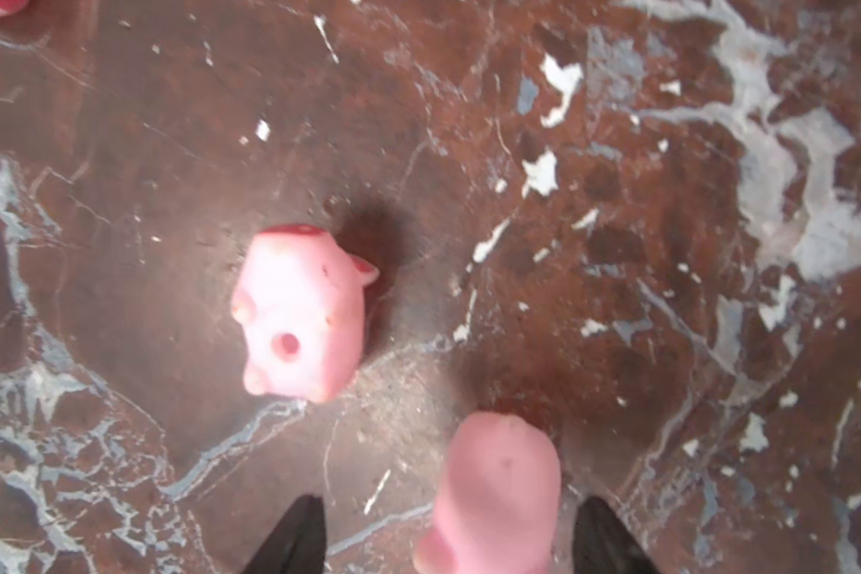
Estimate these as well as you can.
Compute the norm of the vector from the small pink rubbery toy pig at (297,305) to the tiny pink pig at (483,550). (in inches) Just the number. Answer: 2.7
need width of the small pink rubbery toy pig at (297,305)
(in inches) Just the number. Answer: 1.3
